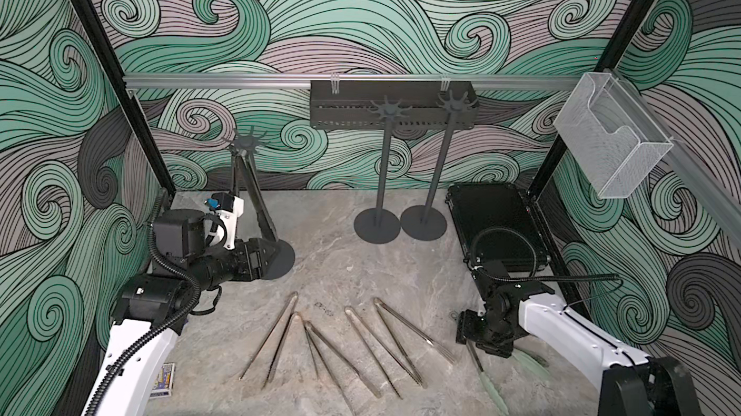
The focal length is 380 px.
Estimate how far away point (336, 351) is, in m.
0.889
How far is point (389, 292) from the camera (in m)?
1.006
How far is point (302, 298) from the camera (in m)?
0.994
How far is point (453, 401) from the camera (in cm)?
83.0
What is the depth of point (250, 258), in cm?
60.8
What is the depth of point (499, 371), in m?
0.870
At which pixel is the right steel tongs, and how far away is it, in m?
(352, 324), 0.942 m
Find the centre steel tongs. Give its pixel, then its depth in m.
(325, 354), 0.896 m
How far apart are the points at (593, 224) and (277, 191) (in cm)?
91.8
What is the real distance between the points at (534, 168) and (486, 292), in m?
0.659
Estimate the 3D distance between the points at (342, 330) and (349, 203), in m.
0.426
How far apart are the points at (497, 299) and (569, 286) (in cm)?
55.9
